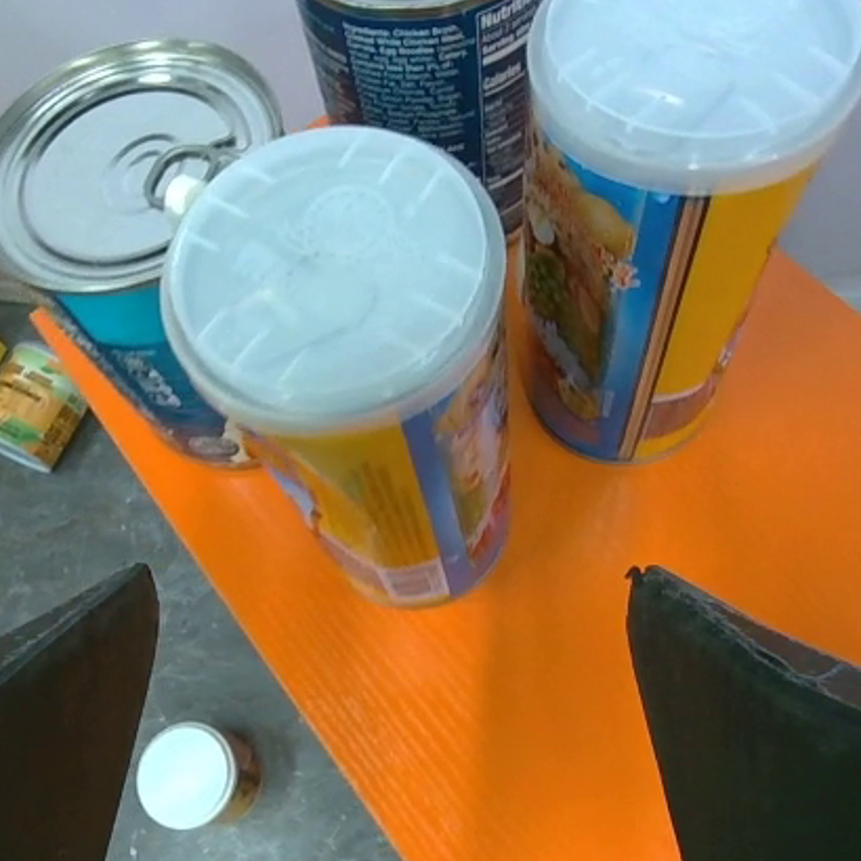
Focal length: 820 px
Query: how far in front of the tool tip is the blue-labelled tin at [421, 66], along the approach
Result: about 16.5 cm
Query: how far in front of the tool tip is the pale-lidded can at [93, 160], along the approach
Result: about 12.8 cm
Query: teleop check: sideways distance from claw to the pale-lidded can at [93, 160]?
Result: left: 8.0 cm
